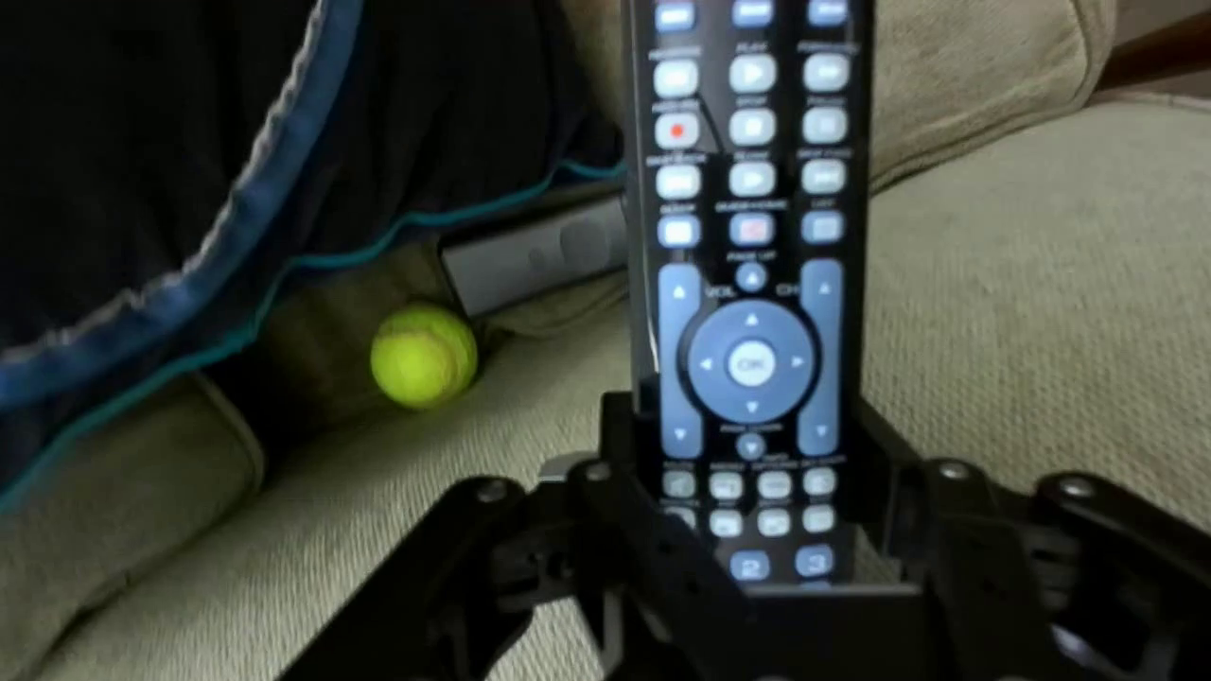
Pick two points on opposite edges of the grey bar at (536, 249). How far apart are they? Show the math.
Real size ≈ 4.5 cm
Endpoints: (528, 221), (549, 289)
Apparent size = √((549 − 528)² + (289 − 221)²) = 71 px
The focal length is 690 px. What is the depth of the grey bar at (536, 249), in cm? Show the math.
Distance = focal length × real size / apparent size = 690 × 4.5 / 71 = 43.7 cm
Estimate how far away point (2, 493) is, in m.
0.212
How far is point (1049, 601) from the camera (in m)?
0.116
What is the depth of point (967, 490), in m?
0.120
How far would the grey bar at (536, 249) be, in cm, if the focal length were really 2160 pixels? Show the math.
Distance = focal length × real size / apparent size = 2160 × 4.5 / 71 = 136.9 cm
